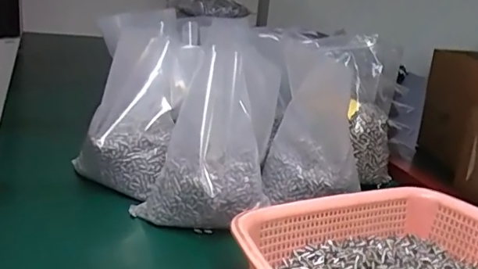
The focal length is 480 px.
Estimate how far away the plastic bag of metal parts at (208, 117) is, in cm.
55.6
